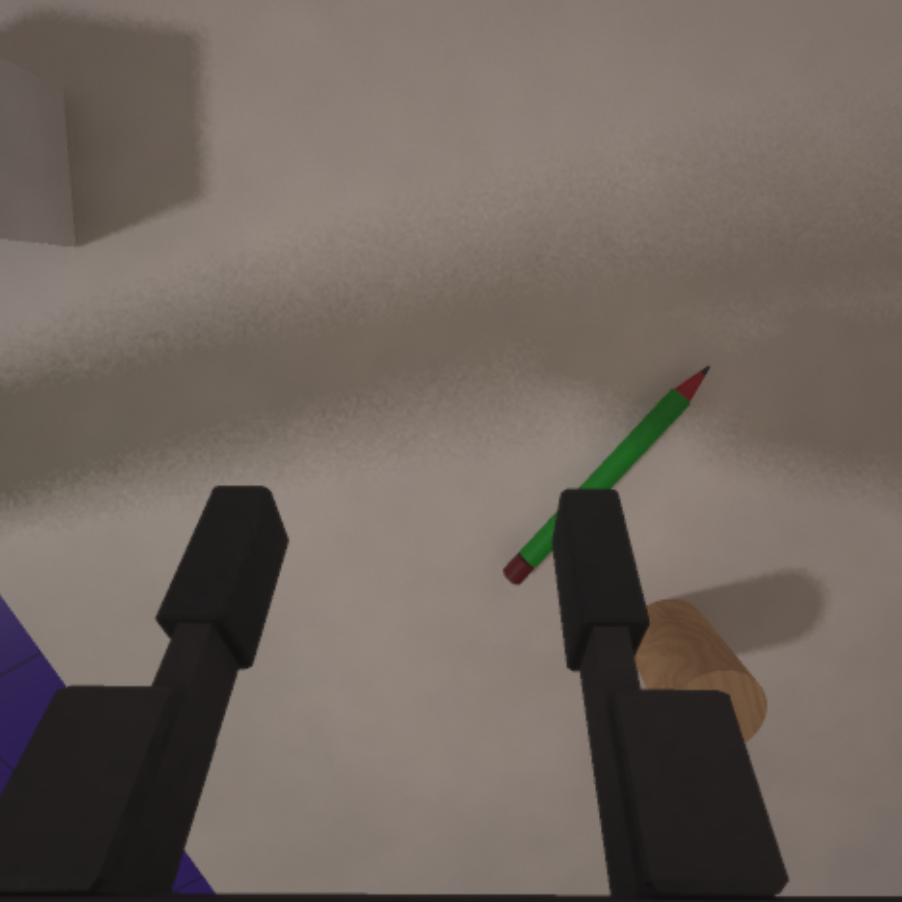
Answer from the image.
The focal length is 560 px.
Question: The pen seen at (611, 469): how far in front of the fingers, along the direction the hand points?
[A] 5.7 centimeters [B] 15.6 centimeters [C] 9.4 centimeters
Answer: A

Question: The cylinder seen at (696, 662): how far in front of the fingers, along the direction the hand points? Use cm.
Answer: 0.8 centimeters

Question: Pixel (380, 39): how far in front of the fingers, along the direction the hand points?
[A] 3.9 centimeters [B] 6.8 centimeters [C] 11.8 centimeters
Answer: C

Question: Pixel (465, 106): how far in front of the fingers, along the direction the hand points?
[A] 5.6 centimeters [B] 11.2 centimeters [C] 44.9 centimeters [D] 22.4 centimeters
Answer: B

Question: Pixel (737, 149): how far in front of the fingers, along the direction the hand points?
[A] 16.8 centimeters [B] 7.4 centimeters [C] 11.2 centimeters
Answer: C

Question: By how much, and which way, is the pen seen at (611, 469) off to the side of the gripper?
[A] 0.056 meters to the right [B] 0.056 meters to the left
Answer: A

